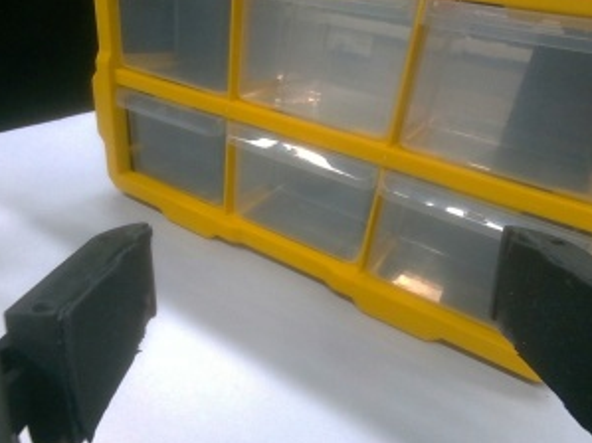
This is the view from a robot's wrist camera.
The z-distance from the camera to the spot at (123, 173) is forty centimetres.
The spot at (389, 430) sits twenty-three centimetres from the camera.
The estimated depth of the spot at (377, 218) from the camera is twenty-nine centimetres.
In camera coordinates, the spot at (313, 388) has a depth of twenty-five centimetres.
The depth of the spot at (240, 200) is thirty-five centimetres.
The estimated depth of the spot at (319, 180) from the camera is thirty centimetres.
